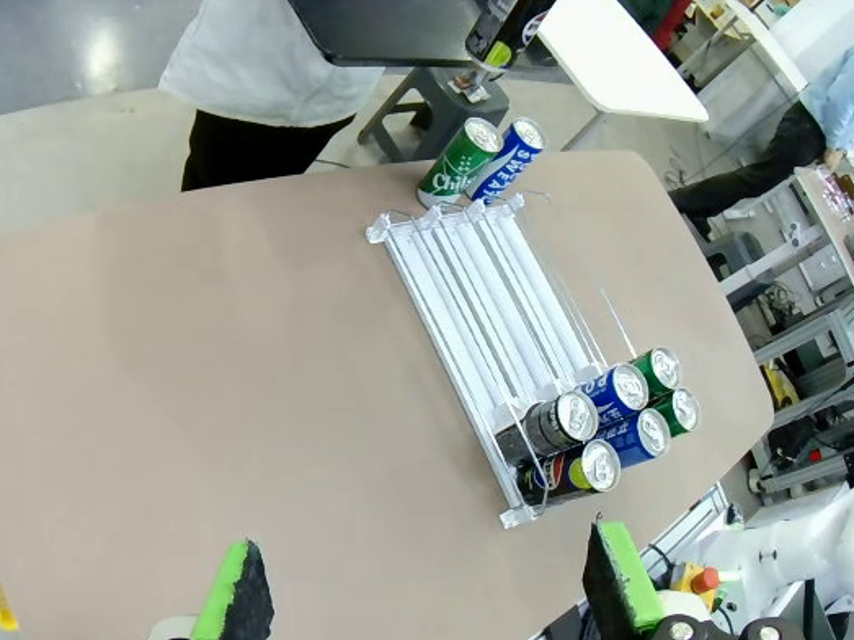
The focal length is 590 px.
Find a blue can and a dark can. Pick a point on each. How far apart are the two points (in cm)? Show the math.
Blue can: pixel (619, 394), depth ~ 56.8 cm
Dark can: pixel (557, 423), depth ~ 54.8 cm
Gap across the image ~ 7.8 cm
Depth gap = 56.8 - 54.8 = 2.0 cm
Total distance = sqrt(gap across the image**2 + depth gap**2) = sqrt(7.8**2 + 2.0**2) = 8.1 cm
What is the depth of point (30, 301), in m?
0.499
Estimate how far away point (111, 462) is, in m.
0.487
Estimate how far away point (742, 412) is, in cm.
90.0
